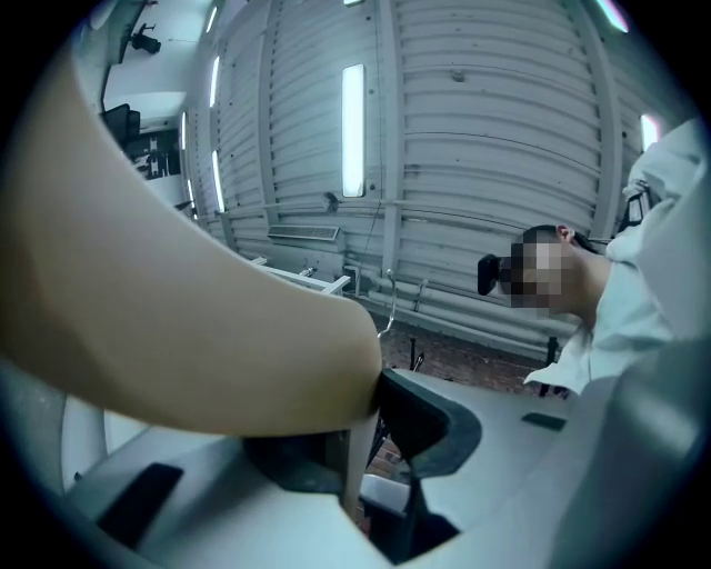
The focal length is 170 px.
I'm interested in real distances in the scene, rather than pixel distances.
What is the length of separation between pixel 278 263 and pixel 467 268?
2.527 meters

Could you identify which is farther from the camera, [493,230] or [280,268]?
[280,268]

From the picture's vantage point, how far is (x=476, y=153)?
105.0 centimetres

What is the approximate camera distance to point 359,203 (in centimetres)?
180.3

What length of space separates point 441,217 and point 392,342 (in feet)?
4.217

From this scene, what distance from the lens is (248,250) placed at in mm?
3337

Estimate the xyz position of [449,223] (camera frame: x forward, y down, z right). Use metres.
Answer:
(1.444, -0.598, 0.881)

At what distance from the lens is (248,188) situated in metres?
2.548

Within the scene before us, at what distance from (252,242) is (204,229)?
1826 mm

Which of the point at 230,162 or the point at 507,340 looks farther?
the point at 230,162

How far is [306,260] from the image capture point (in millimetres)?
2102

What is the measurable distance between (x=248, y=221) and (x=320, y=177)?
207.5 centimetres

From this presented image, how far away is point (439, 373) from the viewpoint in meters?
1.169

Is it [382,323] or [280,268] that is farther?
[280,268]

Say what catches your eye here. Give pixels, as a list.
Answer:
- corrugated ceiling (500, 135)

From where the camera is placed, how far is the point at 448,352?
1.347 meters

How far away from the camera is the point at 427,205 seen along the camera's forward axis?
1.269m

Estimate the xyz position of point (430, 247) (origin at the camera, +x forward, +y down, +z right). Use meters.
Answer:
(1.636, -0.402, 0.754)
